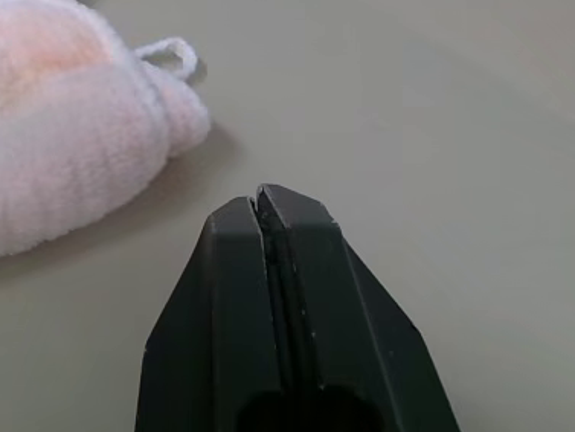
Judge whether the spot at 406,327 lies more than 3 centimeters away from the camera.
yes

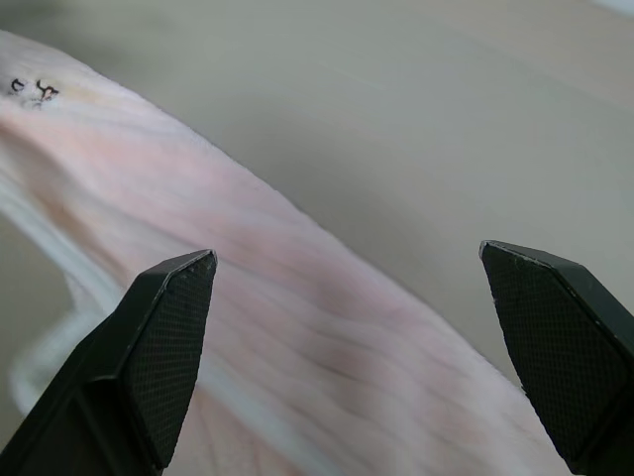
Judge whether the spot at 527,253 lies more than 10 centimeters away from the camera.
no

